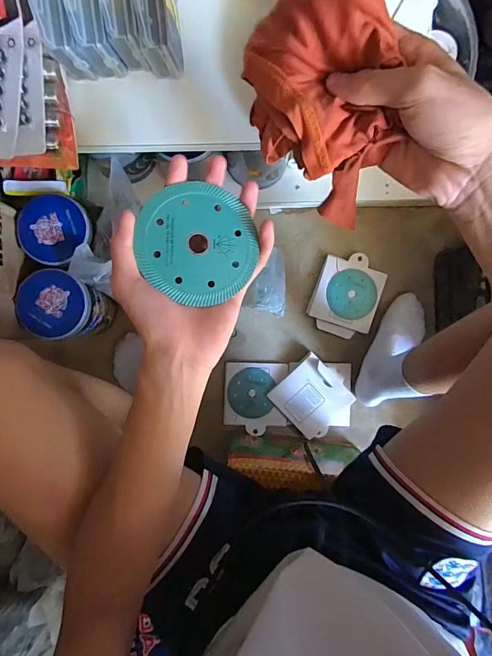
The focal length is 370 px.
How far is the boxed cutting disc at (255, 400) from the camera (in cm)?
76.5
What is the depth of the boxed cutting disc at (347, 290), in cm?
76.3
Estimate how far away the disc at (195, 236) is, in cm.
30.5
